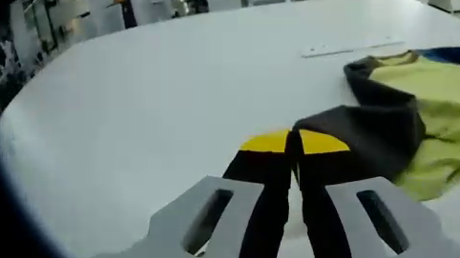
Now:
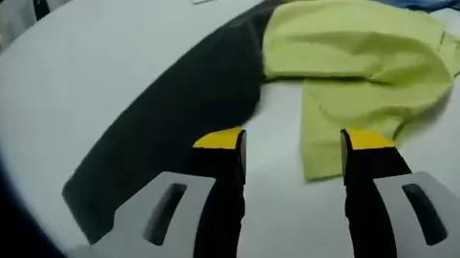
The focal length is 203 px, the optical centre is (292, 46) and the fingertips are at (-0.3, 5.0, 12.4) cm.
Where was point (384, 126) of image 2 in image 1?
[441, 172]
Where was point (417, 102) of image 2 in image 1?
out of view
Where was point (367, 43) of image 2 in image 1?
[442, 109]
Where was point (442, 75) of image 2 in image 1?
out of view
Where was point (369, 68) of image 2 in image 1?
[440, 128]
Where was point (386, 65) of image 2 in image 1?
[452, 126]
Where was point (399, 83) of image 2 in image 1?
[458, 140]
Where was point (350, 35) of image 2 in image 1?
[429, 101]
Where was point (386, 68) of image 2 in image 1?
[452, 129]
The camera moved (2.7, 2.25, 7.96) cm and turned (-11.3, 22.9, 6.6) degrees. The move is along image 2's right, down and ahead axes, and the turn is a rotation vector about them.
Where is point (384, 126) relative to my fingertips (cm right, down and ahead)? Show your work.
In image 1: (441, 172)
Lens distortion: too large to triangulate
Depth by eye ≈ 16.0 cm
Right of the camera ≈ 8.2 cm
Down from the camera ≈ 7.2 cm
From the fingertips = (right, down, depth) − fingertips = (8.2, 7.2, 16.0) − (-0.3, 5.0, 12.4) = (8.5, 2.2, 3.6) cm
Would closing now pinch that exact spot? no
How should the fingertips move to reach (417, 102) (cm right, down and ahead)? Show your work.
In image 1: out of view, so can't triangulate
Depth by eye ≈ 17.2 cm
Right of the camera ≈ 12.6 cm
Down from the camera ≈ 5.7 cm
From the fingertips = (right, down, depth) − fingertips = (12.6, 5.7, 17.2) − (-0.3, 5.0, 12.4) = (12.9, 0.7, 4.8) cm
Would closing now pinch that exact spot? no
